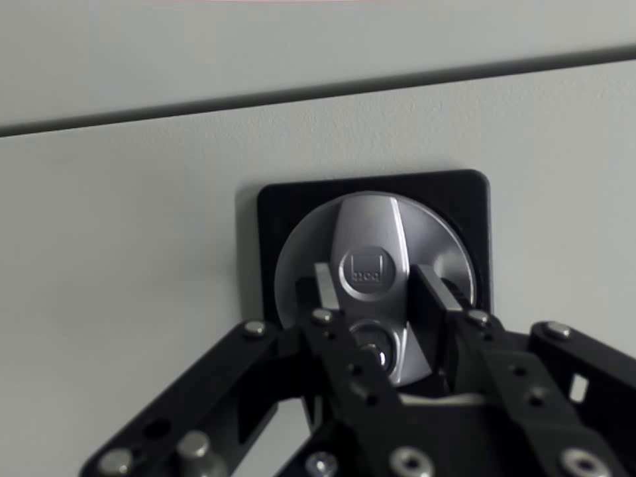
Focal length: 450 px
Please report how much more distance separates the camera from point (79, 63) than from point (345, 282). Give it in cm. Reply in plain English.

I'd say 3.6 cm.

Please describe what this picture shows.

A black gripper is positioned around a silver rotary handle with a square black surround, mounted on a pale, flat panel.

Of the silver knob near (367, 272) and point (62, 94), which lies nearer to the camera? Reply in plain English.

The silver knob near (367, 272) is nearer the lens.

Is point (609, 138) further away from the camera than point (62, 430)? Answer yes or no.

No

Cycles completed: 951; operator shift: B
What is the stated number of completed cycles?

951 cycles

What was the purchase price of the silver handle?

The purchase price cannot be determined from the photo.

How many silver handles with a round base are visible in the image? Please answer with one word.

One

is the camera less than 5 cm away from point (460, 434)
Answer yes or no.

No

